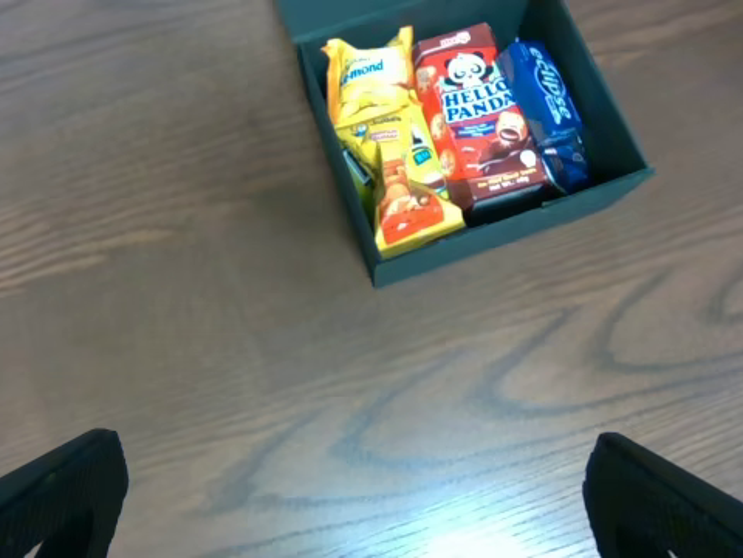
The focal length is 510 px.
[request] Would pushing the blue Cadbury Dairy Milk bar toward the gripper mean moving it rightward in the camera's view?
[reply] no
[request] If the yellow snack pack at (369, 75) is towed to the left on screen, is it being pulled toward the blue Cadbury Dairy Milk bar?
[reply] no
